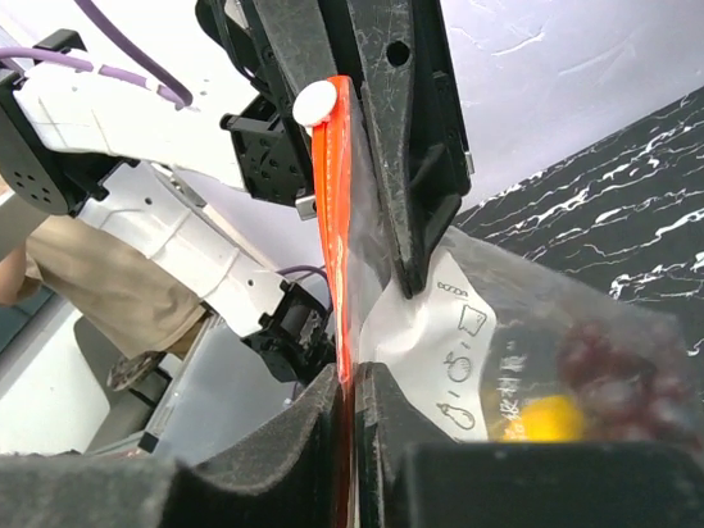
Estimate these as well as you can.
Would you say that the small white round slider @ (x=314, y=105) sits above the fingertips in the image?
yes
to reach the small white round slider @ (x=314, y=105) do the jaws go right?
no
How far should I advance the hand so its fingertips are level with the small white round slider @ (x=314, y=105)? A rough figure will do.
7 cm
